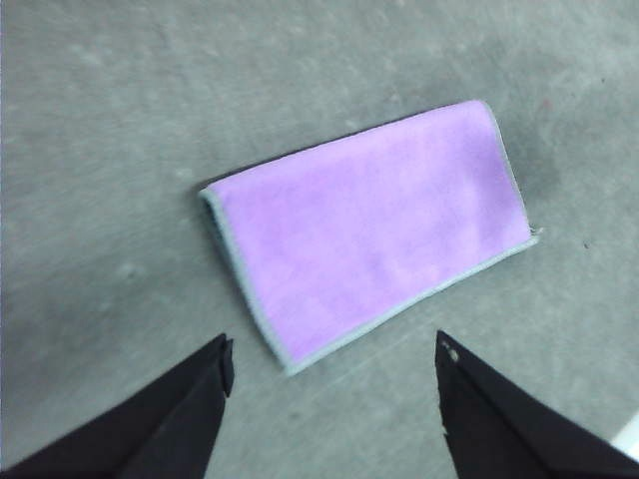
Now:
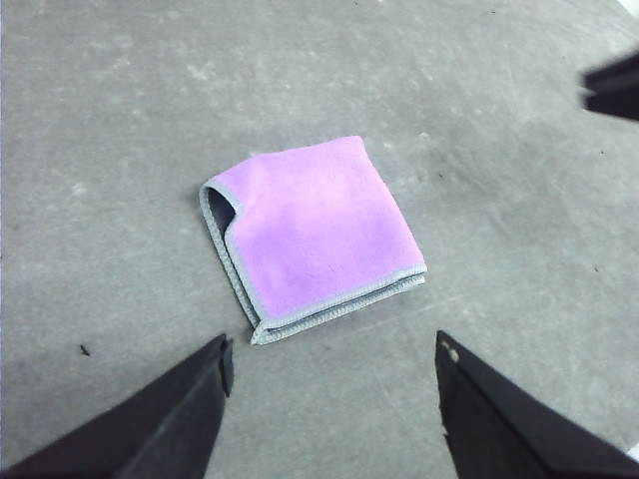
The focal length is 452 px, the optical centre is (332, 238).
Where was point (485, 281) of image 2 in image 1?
[467, 291]
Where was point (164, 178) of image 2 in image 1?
[69, 237]
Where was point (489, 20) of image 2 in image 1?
out of view
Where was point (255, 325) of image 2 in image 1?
hidden
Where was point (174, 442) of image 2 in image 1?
on the gripper
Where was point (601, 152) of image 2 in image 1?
[603, 82]
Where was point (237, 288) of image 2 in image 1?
hidden
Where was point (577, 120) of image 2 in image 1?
[579, 40]
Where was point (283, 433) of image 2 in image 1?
out of view
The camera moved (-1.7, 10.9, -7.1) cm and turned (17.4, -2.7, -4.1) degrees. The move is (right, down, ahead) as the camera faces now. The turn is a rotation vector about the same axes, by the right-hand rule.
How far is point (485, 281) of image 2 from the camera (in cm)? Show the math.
Match in image 1: (467, 291)
Lens distortion: small
Corrected for the turn = (467, 291) rotated by (-17.4, 2.7, 4.1) degrees = (495, 454)
Shift in y = 454 - 281 = 173 px
Pixels from centre = 454 - 238 = 216 px
Depth = (focal length · move down - pixels from centre · move ahead) / shift = (452 · 10.9 - 216 · (-7.1)) / 173 = (4926.8 - (-1533.6)) / 173 = 6460.4 / 173 = 37.3 cm
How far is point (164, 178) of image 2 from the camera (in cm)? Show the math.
Match in image 1: (69, 237)
Lens distortion: small
Corrected for the turn = (69, 237) rotated by (-17.4, 2.7, 4.1) degrees = (83, 358)
Shift in y = 358 - 178 = 180 px
Pixels from centre = 358 - 238 = 120 px
Depth = (focal length · move down - pixels from centre · move ahead) / shift = (452 · 10.9 - 120 · (-7.1)) / 180 = (4926.8 - (-852)) / 180 = 5778.8 / 180 = 32.1 cm
